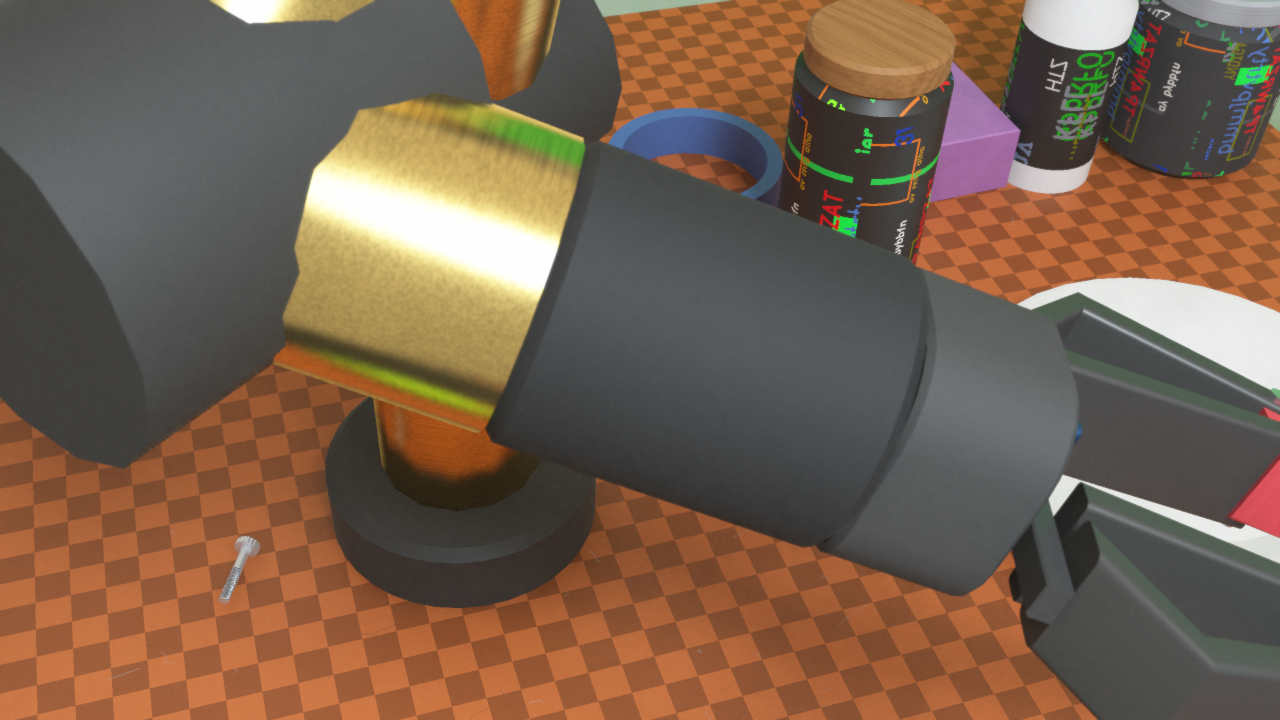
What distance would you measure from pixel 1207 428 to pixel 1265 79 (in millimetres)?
481

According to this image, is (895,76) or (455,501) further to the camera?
(895,76)

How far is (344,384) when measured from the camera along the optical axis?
0.912ft

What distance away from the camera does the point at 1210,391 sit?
0.347 metres

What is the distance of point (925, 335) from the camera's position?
10.84 inches

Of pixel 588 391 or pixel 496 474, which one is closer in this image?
pixel 588 391

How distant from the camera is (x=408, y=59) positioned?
264 mm

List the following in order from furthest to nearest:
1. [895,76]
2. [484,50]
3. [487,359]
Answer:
[895,76] → [484,50] → [487,359]

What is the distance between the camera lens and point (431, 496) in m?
0.541

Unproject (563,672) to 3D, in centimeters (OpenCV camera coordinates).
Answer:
(-2.9, 11.7, 53.4)

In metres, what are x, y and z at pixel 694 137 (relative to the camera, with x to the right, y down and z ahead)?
(0.030, -0.121, 0.778)

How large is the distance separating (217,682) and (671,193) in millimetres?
337

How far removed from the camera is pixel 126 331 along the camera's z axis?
0.228m

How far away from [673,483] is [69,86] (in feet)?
0.421

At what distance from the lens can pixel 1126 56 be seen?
766mm

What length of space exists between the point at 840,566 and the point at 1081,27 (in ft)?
1.012

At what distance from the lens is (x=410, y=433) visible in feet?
1.709

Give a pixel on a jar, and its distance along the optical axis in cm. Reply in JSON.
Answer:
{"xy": [868, 120], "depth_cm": 58.9}
